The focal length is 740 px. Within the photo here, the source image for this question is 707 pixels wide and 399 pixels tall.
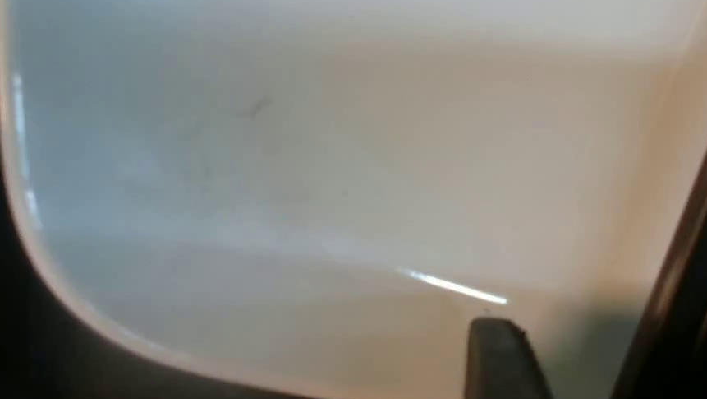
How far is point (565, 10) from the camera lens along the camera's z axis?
4.12 inches

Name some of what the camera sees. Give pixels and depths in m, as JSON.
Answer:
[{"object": "plate", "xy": [343, 118], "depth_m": 0.113}]

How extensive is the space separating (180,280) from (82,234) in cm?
1.8

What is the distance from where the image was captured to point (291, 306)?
12.4cm

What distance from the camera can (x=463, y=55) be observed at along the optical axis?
0.11 m

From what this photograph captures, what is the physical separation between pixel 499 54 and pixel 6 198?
0.08m

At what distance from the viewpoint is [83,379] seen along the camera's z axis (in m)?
0.13

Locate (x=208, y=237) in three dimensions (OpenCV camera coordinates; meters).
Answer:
(-0.024, 0.006, 0.122)

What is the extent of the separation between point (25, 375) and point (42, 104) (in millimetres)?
50

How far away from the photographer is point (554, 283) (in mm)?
118

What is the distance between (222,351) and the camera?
0.13m

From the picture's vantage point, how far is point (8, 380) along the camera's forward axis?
0.13 meters

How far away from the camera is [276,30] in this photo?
11.0 cm

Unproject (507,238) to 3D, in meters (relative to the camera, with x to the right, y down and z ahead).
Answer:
(0.024, 0.006, 0.116)

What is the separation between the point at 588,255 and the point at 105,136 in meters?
0.08
